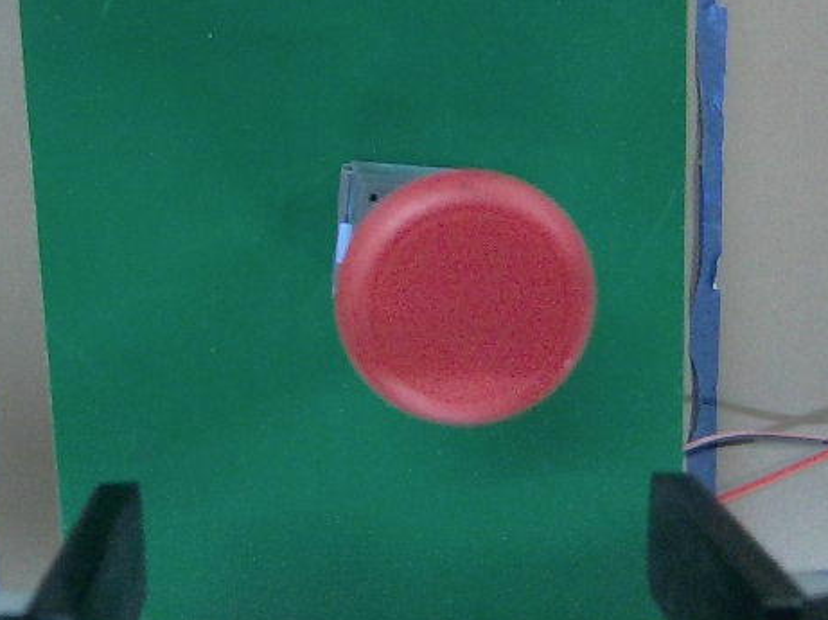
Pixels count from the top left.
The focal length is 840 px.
<question>Where does the red button at (466,281) sit laterally compared with the fingertips?</question>
<answer>9 mm to the right</answer>
